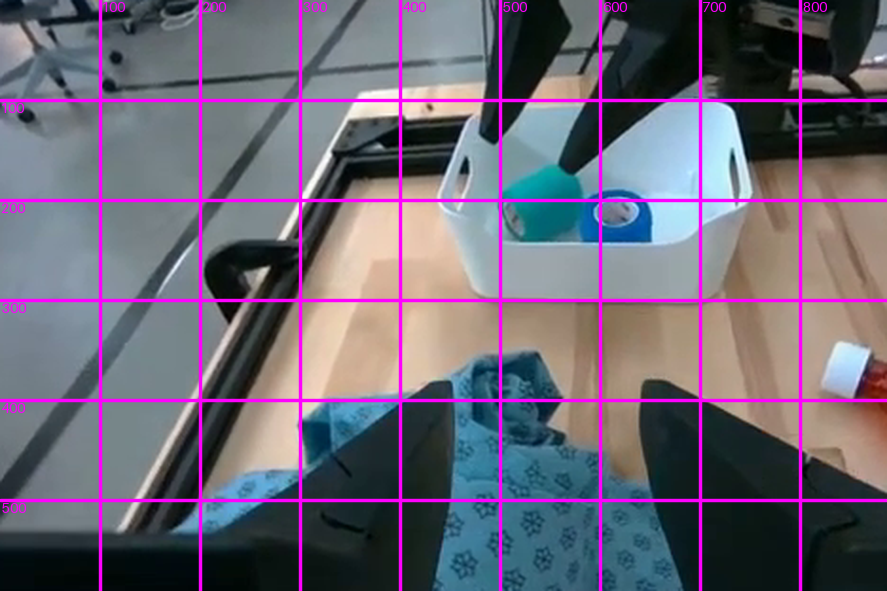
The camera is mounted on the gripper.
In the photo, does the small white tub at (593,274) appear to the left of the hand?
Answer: no
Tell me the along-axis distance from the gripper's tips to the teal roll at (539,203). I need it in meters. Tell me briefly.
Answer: 0.343 meters or so.
